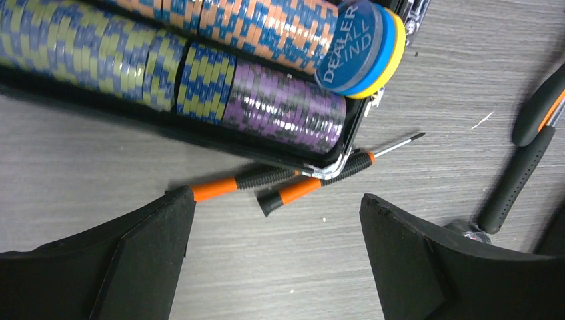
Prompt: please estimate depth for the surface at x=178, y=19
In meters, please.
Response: 0.138m from the camera.

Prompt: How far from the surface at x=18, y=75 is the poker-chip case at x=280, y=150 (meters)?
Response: 0.135m

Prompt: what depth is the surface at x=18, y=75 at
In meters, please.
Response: Approximately 0.134m.

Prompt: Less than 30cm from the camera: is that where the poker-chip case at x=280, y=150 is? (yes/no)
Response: Yes

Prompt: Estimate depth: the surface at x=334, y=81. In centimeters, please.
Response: I'd say 16.0cm.

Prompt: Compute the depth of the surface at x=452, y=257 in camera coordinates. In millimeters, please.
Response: Around 68mm.

